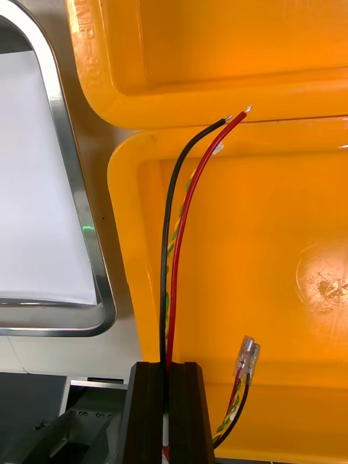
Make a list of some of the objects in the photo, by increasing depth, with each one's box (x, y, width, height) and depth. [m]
- silver metal tray: [0, 0, 116, 336]; 0.157 m
- orange plastic tray: [66, 0, 282, 128]; 0.178 m
- orange plastic tray: [108, 118, 240, 346]; 0.241 m
- white paper sheet: [0, 51, 96, 253]; 0.262 m

